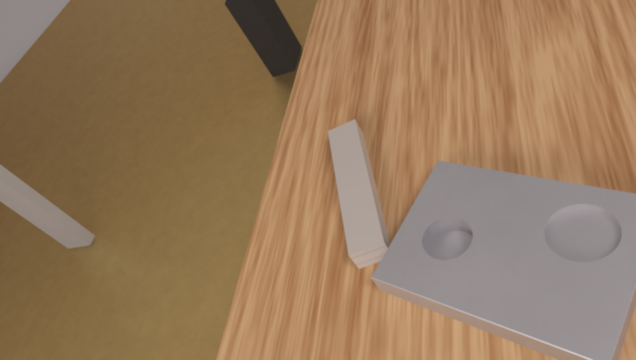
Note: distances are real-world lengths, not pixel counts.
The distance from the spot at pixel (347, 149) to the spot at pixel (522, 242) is 17.2 centimetres.
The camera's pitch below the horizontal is 41 deg.
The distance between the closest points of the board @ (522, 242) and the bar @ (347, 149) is 0.4 centimetres.
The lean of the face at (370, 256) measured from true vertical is 0 deg.
